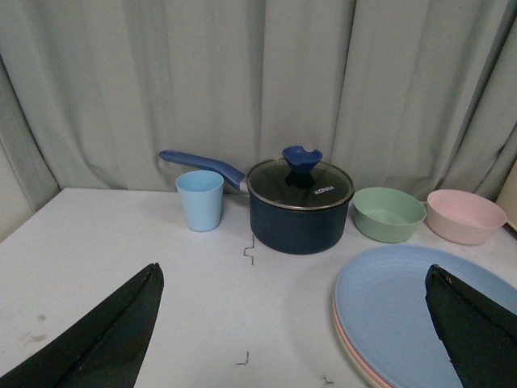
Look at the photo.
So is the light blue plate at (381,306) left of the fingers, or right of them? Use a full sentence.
In this image, the light blue plate at (381,306) sits on the gripper's right.
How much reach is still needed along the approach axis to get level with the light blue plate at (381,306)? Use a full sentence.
The fingertips would come level with the light blue plate at (381,306) after a forward move of 201 millimetres.
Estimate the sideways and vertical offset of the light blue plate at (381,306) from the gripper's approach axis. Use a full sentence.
In the gripper's frame, pointing the fingers straight at the light blue plate at (381,306) calls for a shift of 145 millimetres to the right and 247 millimetres down.
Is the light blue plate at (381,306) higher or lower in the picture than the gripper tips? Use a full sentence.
The light blue plate at (381,306) is lower in the picture.
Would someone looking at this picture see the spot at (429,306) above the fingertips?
No.
